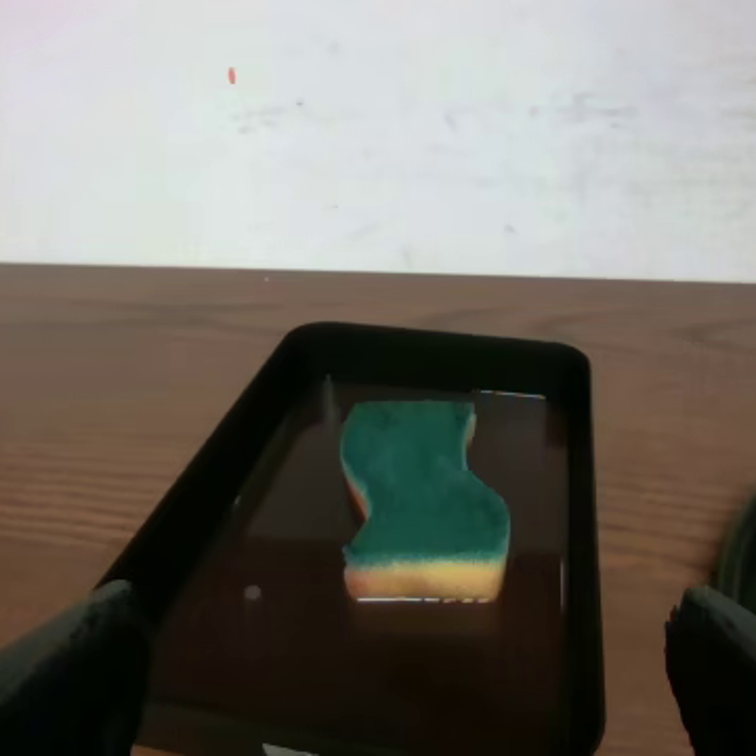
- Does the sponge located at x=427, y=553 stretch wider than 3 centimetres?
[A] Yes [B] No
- A
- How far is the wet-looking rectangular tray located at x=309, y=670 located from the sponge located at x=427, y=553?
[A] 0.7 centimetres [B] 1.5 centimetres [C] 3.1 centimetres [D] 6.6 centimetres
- D
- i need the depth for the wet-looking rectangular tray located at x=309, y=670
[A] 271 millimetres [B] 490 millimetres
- A
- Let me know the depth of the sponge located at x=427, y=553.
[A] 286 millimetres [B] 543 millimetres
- A
